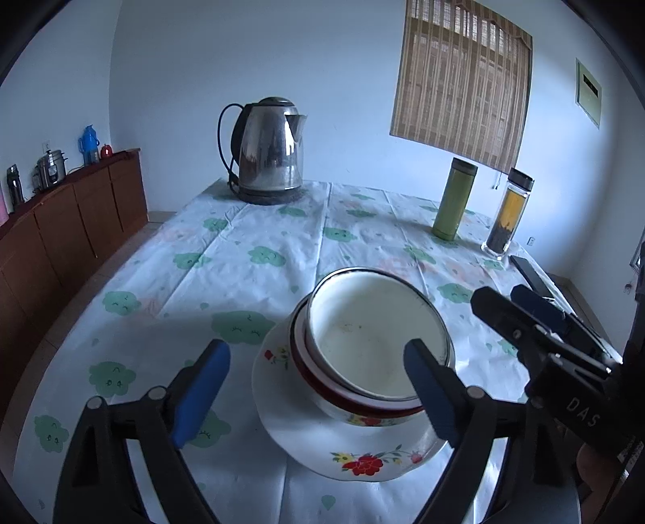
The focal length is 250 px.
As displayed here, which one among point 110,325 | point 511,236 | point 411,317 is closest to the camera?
point 411,317

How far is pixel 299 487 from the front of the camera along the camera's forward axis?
137mm

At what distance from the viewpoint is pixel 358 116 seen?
144.3cm

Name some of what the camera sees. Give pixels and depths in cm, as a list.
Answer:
- kettle (268, 150): 49.0 cm
- stacked bowls (375, 342): 19.6 cm
- plates (282, 419): 15.1 cm

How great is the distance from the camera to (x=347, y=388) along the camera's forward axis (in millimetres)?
125

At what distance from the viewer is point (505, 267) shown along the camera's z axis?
445 mm

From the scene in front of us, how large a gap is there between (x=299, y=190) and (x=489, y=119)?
1.87 m

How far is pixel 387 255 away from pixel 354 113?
150.1 cm

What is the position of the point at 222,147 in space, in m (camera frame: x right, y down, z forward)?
(-0.724, -0.995, 1.638)

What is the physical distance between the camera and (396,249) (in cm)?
43.3

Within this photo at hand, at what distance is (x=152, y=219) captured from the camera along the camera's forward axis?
204.4 cm

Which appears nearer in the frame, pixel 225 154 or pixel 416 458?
pixel 416 458

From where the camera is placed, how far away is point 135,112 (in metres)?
1.39

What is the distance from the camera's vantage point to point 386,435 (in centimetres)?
16.1

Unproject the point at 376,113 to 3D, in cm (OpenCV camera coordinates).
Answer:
(42.6, -113.4, 141.3)

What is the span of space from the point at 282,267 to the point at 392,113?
165.2 cm

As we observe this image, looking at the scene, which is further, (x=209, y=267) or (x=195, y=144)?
(x=195, y=144)

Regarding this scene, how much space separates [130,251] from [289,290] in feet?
6.70
